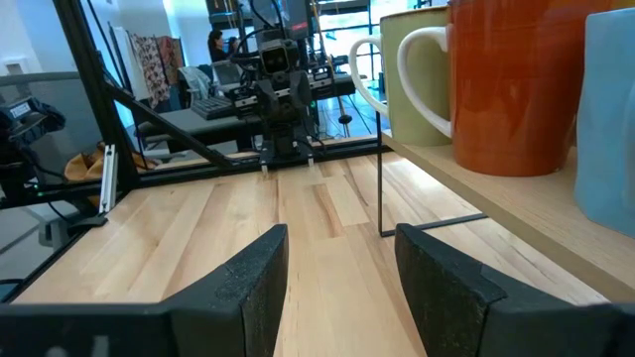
**the move, not forward, that aims the claw at the orange ceramic mug at pixel column 512, row 41? Give it in inches. Answer in JSON. Use signs: + is right and down.**
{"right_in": 4, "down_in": -3}

**Work out how far left or right the light blue mug at pixel column 605, row 184 is from the claw. Give it in inches. Answer in JSON. Positive means right.**
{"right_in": 5}

